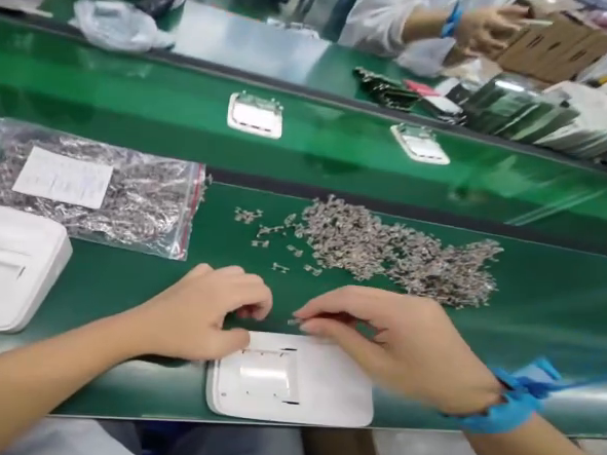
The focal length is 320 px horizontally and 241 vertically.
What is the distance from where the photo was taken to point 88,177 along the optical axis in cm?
29.4

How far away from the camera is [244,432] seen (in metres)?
0.43

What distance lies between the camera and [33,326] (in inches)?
7.88

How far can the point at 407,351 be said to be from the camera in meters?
0.22

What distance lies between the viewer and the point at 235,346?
224 mm

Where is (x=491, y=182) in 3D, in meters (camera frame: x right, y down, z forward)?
(0.486, -0.144, 1.198)

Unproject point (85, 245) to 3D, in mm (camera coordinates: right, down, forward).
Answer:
(-203, 17, 268)

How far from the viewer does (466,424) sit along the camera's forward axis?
8.32 inches

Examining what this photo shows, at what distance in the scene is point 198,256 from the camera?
0.38 meters

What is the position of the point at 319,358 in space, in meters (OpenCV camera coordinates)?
(0.017, 0.148, 0.278)

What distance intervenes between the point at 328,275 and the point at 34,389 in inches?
13.09

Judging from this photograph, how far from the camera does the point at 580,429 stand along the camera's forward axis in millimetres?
454

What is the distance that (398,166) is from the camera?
1463 mm
